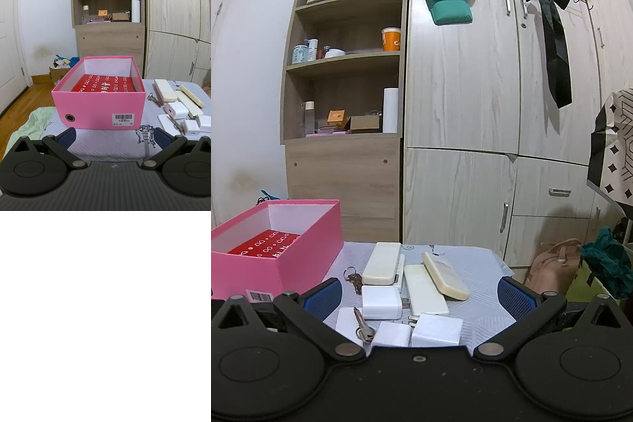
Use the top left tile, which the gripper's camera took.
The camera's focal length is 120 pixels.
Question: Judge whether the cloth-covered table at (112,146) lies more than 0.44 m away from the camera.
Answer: no

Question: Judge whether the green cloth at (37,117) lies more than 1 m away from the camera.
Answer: no

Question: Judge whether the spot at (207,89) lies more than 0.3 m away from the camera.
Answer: yes

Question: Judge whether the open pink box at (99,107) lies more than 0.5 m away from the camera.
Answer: no

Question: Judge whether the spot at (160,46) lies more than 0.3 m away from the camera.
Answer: yes

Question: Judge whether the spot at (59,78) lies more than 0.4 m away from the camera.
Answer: yes

